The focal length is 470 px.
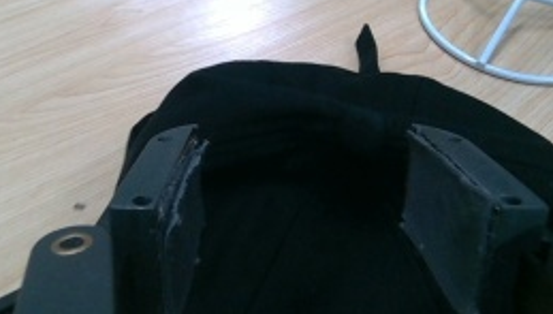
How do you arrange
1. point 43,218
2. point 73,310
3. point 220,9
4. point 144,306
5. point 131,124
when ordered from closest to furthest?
point 73,310
point 144,306
point 43,218
point 131,124
point 220,9

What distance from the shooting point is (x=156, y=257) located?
0.237ft

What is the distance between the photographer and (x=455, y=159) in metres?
0.091

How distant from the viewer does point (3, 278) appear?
0.214 meters

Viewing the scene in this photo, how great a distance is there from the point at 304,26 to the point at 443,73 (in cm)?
10.2

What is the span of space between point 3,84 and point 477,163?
299 millimetres

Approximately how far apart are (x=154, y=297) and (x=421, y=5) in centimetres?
33.6

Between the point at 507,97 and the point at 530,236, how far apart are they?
0.841 feet

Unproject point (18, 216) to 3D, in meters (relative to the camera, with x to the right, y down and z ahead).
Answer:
(-0.133, 0.031, 0.234)

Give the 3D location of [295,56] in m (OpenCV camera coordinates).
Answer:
(0.013, -0.069, 0.316)

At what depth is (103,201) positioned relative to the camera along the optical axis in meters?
0.241

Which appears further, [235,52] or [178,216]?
[235,52]

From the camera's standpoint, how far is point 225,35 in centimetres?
32.8

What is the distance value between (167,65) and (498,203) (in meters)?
0.265

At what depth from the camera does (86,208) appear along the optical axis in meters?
0.238

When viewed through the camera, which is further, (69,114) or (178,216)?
(69,114)

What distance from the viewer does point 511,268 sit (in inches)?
3.01

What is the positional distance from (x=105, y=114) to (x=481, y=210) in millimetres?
245

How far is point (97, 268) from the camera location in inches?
2.41

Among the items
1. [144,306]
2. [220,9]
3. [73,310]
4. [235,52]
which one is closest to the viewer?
[73,310]

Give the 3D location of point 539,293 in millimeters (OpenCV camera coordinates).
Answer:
(39, 20, 71)

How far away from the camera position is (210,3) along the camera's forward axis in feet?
1.150

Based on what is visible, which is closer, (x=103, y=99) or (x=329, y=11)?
(x=103, y=99)
